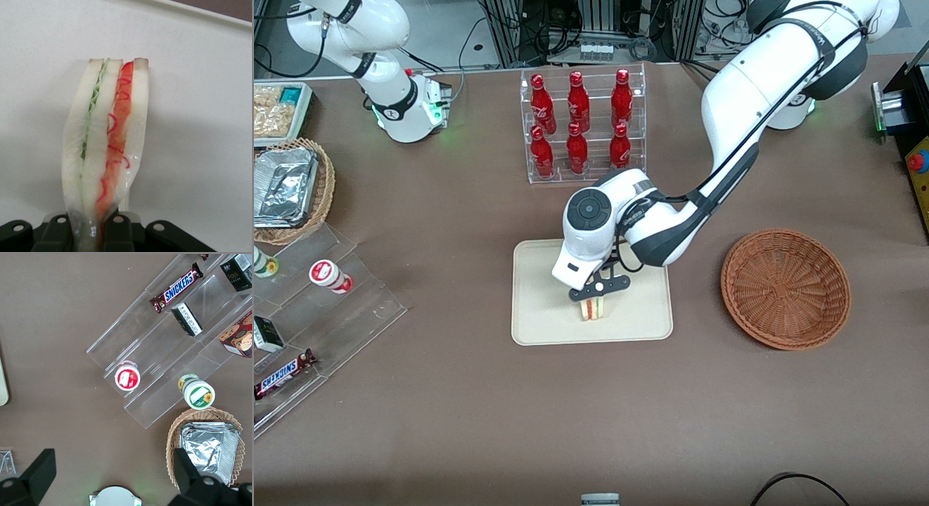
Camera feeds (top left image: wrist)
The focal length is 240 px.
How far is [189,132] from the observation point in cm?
22.6

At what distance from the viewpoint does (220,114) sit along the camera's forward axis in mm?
224

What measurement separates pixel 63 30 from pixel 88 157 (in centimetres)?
12.5

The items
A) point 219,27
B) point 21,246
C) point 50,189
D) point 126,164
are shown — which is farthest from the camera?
point 50,189

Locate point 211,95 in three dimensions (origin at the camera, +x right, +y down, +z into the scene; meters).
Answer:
(0.076, -0.027, 0.219)

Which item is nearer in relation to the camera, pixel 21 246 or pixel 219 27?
pixel 21 246

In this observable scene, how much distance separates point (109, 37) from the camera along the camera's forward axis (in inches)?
7.93

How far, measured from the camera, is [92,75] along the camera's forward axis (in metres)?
0.15

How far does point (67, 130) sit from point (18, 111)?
101mm

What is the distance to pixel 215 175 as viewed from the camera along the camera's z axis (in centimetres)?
23.7

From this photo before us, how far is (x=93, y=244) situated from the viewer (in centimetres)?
10.8

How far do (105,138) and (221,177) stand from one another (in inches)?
6.14

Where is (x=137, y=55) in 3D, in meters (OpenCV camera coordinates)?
(0.009, -0.060, 0.206)

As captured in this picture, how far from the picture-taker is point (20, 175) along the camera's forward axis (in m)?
0.22

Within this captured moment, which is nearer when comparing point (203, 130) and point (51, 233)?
point (51, 233)

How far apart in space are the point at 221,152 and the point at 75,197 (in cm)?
16.3

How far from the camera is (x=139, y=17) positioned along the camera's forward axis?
0.655ft

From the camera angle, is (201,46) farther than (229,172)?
No

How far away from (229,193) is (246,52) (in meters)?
0.13

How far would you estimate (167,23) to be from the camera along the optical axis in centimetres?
20.3

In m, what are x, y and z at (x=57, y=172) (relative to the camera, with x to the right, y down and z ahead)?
(-0.064, 0.043, 0.224)

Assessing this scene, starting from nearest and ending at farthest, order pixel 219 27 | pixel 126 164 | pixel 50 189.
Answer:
pixel 126 164
pixel 219 27
pixel 50 189

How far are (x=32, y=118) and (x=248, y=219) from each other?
0.766 feet
